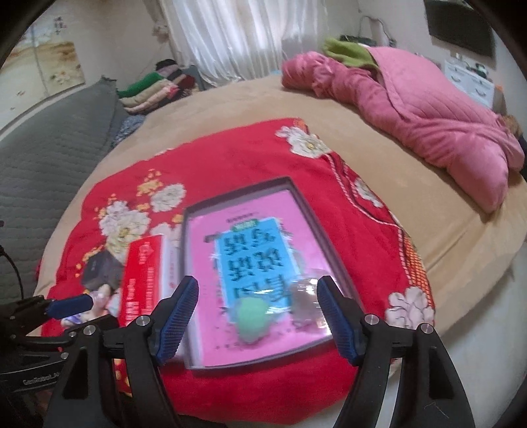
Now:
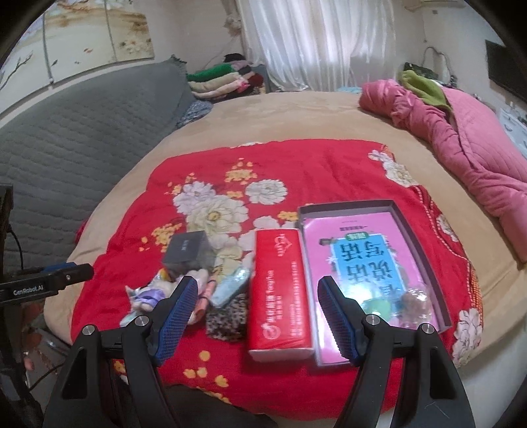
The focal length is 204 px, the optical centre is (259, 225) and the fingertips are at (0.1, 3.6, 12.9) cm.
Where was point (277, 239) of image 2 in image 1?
[141, 248]
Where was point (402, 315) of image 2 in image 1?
[293, 311]
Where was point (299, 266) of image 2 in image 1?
[156, 271]
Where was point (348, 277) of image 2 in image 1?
[230, 273]
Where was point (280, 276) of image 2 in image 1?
[140, 283]
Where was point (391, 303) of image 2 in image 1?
[280, 297]
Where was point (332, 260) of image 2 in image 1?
[214, 256]
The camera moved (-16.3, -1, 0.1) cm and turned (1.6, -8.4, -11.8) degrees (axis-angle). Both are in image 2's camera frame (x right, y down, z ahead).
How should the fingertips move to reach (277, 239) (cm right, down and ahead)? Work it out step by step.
In image 1: (141, 248)
Lens distortion: too large to triangulate
Estimated depth ~ 28.8 cm
Right of the camera = (x - centre x) * depth / focal length = (277 - 259) * 28.8 / 204 = 2.5 cm
Down from the camera = (y - centre y) * depth / focal length = (239 - 225) * 28.8 / 204 = 2.0 cm
From the fingertips = (right, down, depth) - fingertips = (2.5, 2.0, 28.8) - (0.1, 3.6, 12.9) = (2.4, -1.6, 15.9) cm
Is that point where the fingertips would close? no
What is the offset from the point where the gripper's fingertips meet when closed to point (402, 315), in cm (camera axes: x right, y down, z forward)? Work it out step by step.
In image 1: (293, 311)
Lens distortion: too large to triangulate
Estimated depth ~ 23.0 cm
Right of the camera ~ 21.8 cm
Down from the camera ~ 13.8 cm
From the fingertips = (right, down, depth) - fingertips = (21.8, 13.8, 23.0) - (0.1, 3.6, 12.9) = (21.7, 10.2, 10.1) cm
Is that point where the fingertips would close? no
